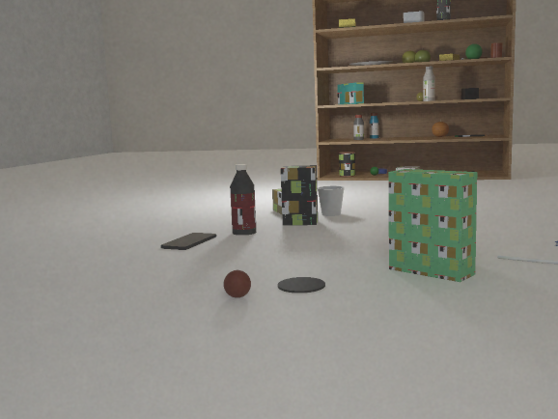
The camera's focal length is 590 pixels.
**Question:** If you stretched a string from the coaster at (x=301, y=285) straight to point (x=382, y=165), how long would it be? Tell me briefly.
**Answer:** Going straight from the coaster at (x=301, y=285) to point (x=382, y=165) covers 1.85 metres.

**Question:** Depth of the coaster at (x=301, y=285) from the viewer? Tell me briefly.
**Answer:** Seen from the camera, the coaster at (x=301, y=285) lies at a depth of 1.07 metres.

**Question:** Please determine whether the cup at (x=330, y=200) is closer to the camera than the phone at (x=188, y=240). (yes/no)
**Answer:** no

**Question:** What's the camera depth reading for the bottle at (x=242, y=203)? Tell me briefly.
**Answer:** Looking through the camera, the bottle at (x=242, y=203) is about 1.53 metres away.

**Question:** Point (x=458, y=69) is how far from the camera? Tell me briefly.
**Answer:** From where the picture was taken, point (x=458, y=69) is about 2.66 metres away.

